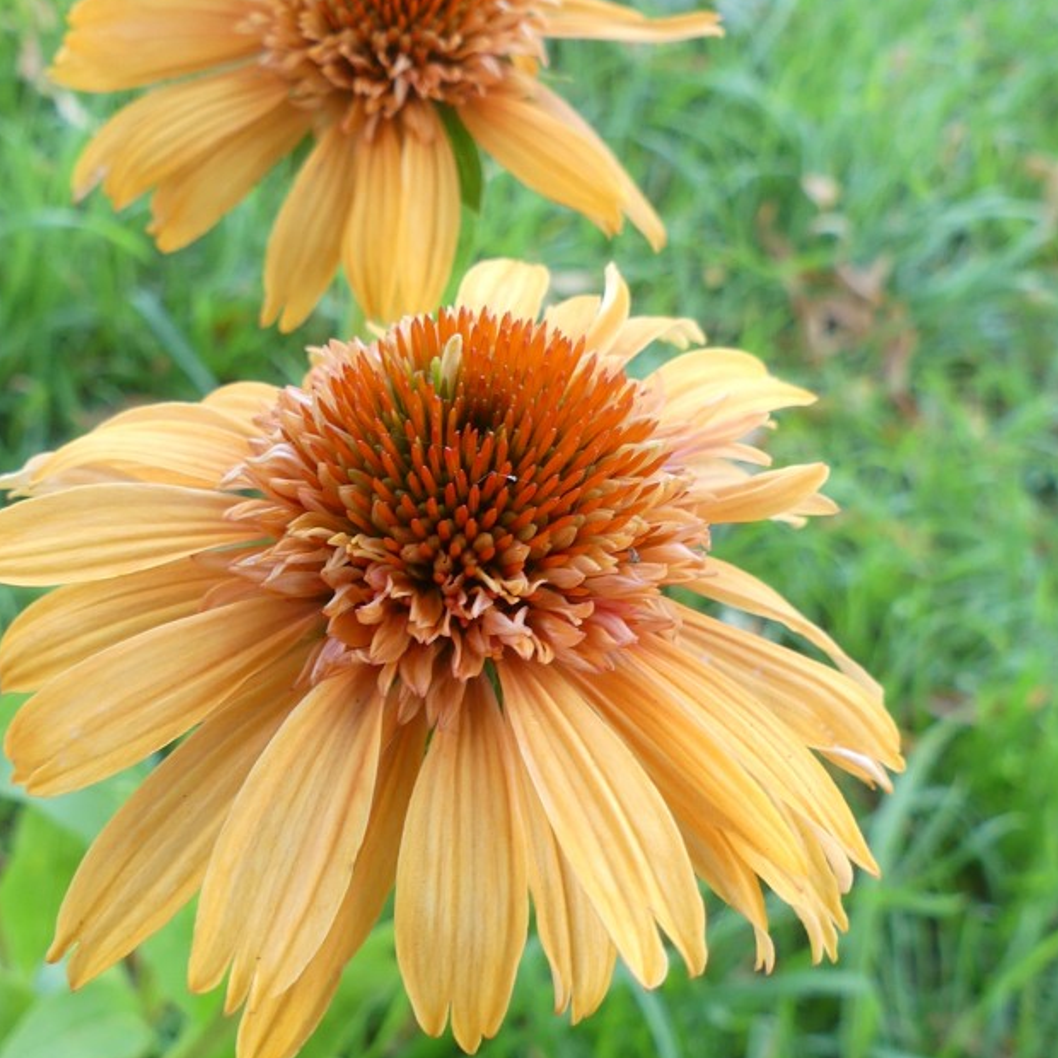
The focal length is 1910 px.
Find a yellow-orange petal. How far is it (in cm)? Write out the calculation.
Pixel: (463, 877)
Endpoints: (459, 1045), (480, 680)
Span in the image = √((480 - 459)² + (1045 - 680)²) = 366 px
Actual span ≈ 3.6 cm
Depth = focal length · actual span / span in the image = 1910 · 3.6 / 366 = 18.8 cm
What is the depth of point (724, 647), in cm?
21.6
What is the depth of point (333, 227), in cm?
26.1
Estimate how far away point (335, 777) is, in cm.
19.4
